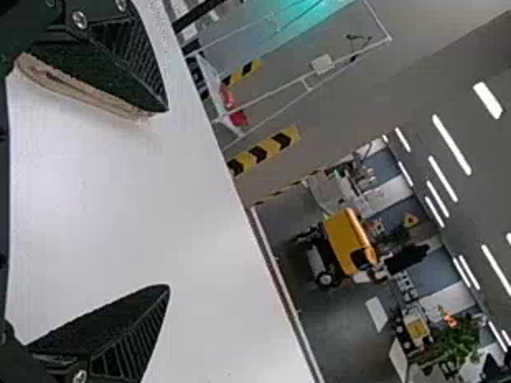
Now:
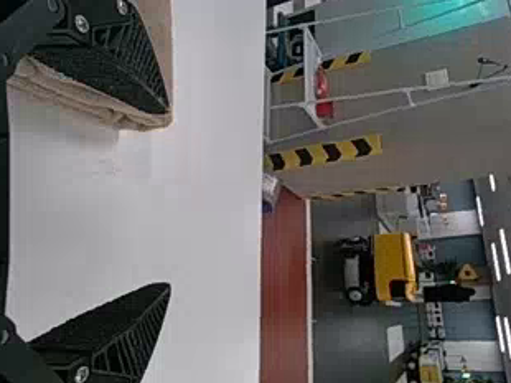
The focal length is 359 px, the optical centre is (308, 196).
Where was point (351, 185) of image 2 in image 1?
[286, 178]
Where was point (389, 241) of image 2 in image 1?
[337, 221]
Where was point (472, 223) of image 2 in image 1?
[403, 187]
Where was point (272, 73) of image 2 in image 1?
hidden
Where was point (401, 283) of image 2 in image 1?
[360, 252]
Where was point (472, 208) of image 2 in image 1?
[398, 174]
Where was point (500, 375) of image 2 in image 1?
[475, 307]
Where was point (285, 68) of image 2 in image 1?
hidden
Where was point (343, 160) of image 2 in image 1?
[271, 157]
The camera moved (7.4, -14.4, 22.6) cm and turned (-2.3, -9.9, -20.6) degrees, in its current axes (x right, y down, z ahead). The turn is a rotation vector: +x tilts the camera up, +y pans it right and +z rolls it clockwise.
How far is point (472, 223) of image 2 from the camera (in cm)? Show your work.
Same point in image 1: (403, 187)
Lens distortion: small
Corrected for the turn = (403, 187) rotated by (2.3, 9.9, 20.6) degrees = (471, 220)
Shift in y = 220 - 223 = -3 px, too small to triangulate
Estimated depth ≈ 1255.9 cm
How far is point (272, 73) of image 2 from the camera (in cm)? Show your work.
Same point in image 1: hidden, so can't triangulate
Estimated depth ≈ 253.5 cm
